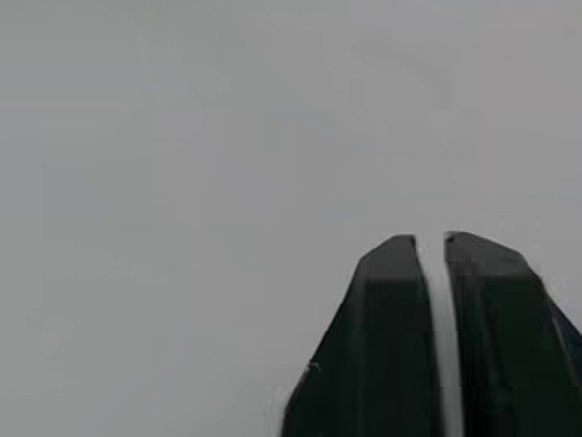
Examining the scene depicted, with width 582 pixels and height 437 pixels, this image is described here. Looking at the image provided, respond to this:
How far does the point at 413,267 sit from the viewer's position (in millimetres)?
80

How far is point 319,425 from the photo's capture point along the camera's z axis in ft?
0.21

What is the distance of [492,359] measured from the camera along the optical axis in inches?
2.57

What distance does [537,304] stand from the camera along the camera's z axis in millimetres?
71

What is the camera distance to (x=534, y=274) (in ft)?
0.25

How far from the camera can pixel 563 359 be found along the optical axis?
0.214 feet

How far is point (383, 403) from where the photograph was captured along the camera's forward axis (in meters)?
0.06

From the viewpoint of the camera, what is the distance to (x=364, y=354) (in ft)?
0.22
